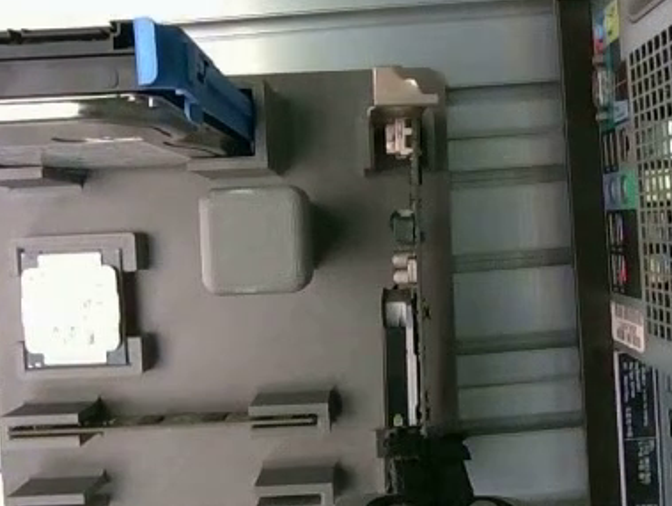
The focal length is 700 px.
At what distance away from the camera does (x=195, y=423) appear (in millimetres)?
318

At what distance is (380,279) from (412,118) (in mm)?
105

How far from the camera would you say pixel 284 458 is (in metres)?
0.33

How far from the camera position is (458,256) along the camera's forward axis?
0.33 meters

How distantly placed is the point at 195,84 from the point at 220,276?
0.05 m

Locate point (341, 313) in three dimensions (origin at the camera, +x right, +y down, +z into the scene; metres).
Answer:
(0.003, 0.028, 0.329)

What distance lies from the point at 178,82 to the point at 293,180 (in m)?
0.15

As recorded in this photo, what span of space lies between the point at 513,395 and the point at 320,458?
9.7cm

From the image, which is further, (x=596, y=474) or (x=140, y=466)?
(x=140, y=466)

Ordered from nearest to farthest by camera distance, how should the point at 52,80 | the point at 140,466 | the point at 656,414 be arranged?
the point at 52,80
the point at 656,414
the point at 140,466

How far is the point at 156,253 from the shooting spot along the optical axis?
1.098ft

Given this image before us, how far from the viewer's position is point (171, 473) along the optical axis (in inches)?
13.30

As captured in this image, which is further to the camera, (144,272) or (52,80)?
(144,272)

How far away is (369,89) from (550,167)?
9.3 centimetres

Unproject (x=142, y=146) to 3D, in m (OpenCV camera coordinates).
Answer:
(-0.067, -0.037, 0.249)

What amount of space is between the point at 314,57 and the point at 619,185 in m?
0.15

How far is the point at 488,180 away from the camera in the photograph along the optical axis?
0.33m

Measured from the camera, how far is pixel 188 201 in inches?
13.08

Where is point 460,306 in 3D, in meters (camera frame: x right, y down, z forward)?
(0.059, 0.025, 0.330)

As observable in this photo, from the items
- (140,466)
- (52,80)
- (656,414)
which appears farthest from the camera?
(140,466)

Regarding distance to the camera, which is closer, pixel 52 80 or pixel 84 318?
pixel 52 80

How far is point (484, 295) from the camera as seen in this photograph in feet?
1.08

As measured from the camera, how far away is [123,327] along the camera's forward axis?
0.33 m
